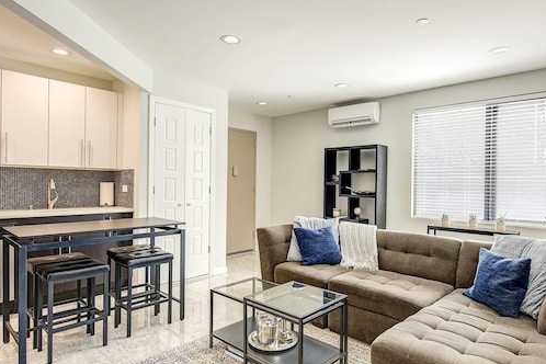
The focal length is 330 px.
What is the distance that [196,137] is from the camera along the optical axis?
437 centimetres

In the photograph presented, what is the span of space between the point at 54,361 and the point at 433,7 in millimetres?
3595

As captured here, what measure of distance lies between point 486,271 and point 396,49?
6.62 ft

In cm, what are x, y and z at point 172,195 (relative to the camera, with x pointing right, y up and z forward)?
(-122, -17, 414)

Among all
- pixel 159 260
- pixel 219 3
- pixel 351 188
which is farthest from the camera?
pixel 351 188

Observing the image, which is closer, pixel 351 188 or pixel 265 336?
pixel 265 336

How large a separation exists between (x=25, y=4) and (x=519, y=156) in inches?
178

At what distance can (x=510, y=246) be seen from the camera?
2.35 m

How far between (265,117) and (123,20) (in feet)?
12.5

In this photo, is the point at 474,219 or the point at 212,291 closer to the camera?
the point at 212,291

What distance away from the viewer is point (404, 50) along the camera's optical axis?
3043 millimetres

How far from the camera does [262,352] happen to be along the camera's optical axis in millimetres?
2221

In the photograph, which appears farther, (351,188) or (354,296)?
(351,188)

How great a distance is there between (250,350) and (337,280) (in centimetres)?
91

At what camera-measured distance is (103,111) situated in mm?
4039

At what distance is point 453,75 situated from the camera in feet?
12.1

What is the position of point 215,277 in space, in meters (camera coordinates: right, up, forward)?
(-0.75, -1.26, 4.44)

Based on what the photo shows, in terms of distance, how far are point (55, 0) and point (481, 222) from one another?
14.8 feet

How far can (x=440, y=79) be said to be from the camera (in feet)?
12.7

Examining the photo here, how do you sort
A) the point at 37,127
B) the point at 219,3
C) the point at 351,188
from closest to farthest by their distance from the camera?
the point at 219,3, the point at 37,127, the point at 351,188

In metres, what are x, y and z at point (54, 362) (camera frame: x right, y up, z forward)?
(-1.50, -1.24, 2.37)

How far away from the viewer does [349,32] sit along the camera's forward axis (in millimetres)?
2701

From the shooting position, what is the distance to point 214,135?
4552 millimetres
